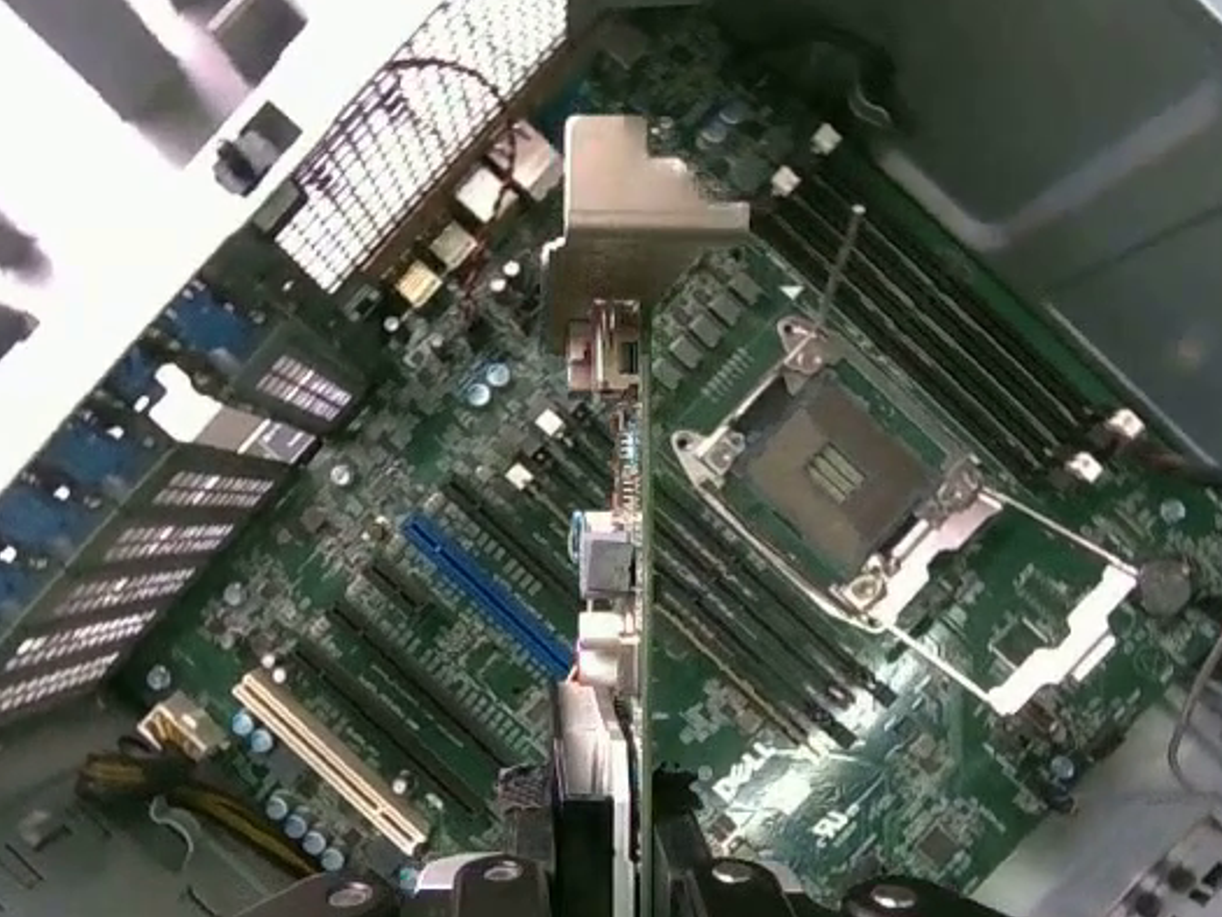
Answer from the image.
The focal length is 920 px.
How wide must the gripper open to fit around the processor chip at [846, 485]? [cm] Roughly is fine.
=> 6
